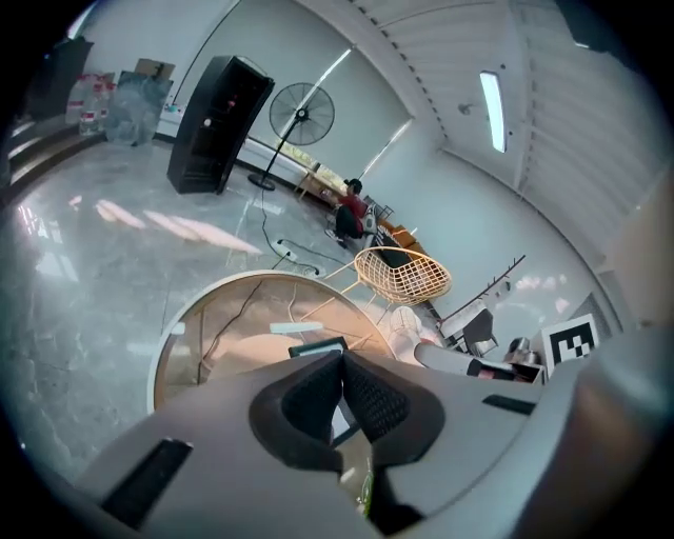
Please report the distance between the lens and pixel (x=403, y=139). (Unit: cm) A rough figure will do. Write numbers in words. two hundred fifty-four centimetres
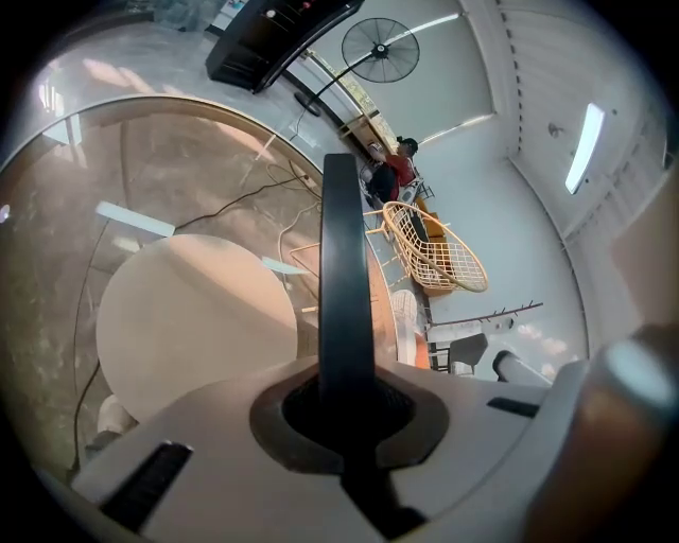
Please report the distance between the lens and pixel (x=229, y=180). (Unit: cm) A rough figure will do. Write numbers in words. fifty-six centimetres
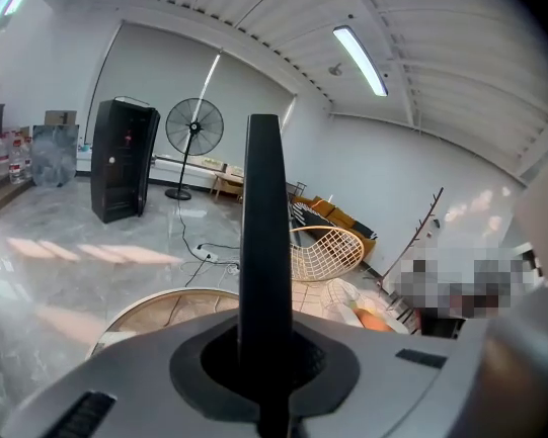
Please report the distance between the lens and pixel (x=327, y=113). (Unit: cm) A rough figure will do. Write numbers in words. three hundred thirty-seven centimetres
